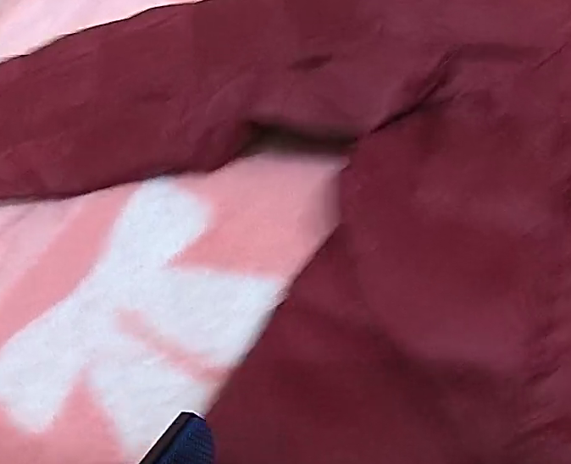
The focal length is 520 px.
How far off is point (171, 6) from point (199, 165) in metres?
0.158

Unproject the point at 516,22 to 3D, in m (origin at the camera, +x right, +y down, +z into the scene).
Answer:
(0.136, -0.133, 0.282)

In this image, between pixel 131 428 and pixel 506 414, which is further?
pixel 131 428

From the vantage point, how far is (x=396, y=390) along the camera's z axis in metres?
0.153

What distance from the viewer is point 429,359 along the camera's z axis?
0.520 ft

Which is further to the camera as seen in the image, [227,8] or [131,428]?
[227,8]

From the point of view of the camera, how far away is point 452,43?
262 millimetres

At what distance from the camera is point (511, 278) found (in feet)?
0.572

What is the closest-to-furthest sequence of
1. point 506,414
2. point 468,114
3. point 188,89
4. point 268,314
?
1. point 506,414
2. point 268,314
3. point 468,114
4. point 188,89

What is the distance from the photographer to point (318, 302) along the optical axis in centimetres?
18.0

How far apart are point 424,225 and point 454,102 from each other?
0.079 meters

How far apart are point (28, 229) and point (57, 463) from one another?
0.403 feet

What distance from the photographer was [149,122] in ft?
0.847

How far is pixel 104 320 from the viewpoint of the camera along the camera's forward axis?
205 millimetres

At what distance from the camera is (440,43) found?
26.0cm

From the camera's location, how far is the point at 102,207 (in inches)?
9.72

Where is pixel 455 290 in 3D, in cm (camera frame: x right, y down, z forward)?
(5.9, 2.0, 17.4)

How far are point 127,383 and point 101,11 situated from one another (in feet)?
0.980

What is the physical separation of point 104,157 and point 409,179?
14.8 centimetres

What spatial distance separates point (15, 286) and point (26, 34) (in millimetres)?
255

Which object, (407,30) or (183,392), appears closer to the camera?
(183,392)

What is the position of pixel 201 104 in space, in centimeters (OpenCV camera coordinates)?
(-4.5, -6.4, 25.8)

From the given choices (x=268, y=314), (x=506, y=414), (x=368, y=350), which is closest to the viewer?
(x=506, y=414)
